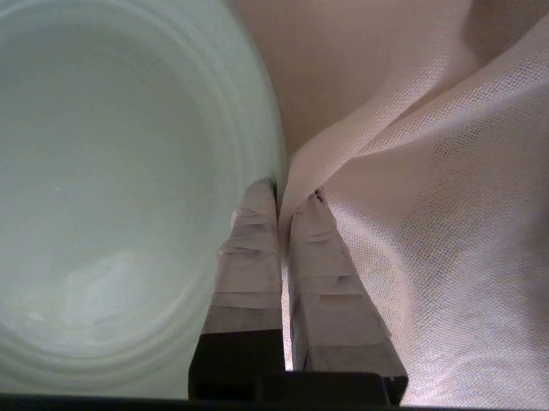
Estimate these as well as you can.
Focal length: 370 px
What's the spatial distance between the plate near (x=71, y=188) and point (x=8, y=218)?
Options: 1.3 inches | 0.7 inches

1.3 inches

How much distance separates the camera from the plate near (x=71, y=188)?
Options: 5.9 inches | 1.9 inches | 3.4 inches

5.9 inches

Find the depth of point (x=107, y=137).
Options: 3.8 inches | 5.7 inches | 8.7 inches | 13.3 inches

5.7 inches

